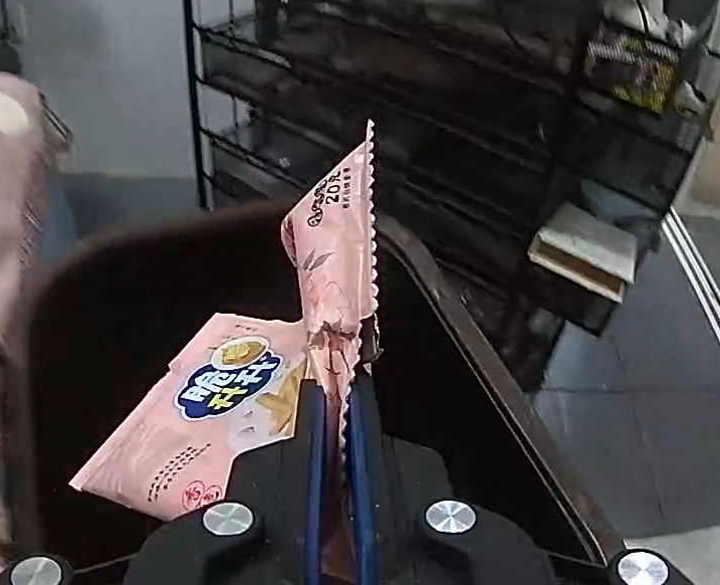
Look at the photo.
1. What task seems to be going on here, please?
It looks like an empty snack wrapper is being thrown away.
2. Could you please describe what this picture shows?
A gripper with blue-lined jaws holds a crumpled pink snack wrapper over a dark brown bin, with a black shelving rack and a grey tiled floor in the background.
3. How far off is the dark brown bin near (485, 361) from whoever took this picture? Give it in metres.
The camera sees the dark brown bin near (485, 361) at a depth of 0.267 meters.
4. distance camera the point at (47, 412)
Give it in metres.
The camera is separated from the point at (47, 412) by 0.249 meters.
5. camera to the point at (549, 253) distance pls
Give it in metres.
In camera coordinates, the point at (549, 253) has a depth of 0.508 meters.
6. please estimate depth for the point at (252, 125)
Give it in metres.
The distance between the lens and the point at (252, 125) is 0.751 meters.
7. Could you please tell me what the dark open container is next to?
It is next to a black shelving rack.
